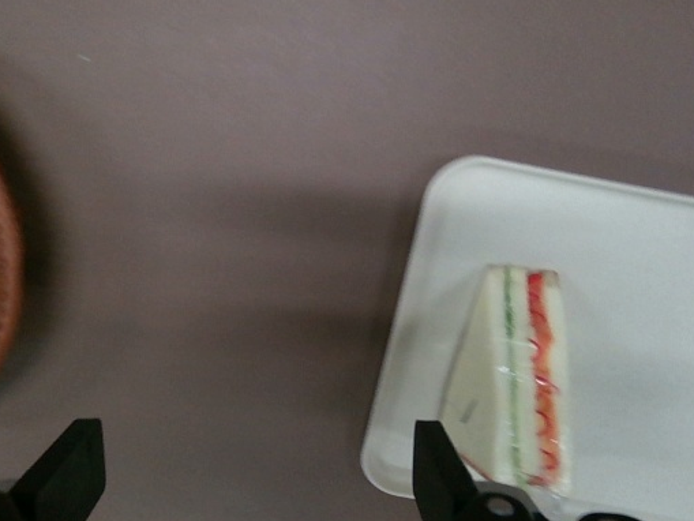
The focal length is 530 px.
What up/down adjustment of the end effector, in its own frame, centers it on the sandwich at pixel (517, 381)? down: 4.8 centimeters
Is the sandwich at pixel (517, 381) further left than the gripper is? no
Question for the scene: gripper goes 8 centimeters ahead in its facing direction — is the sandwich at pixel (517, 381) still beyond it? yes
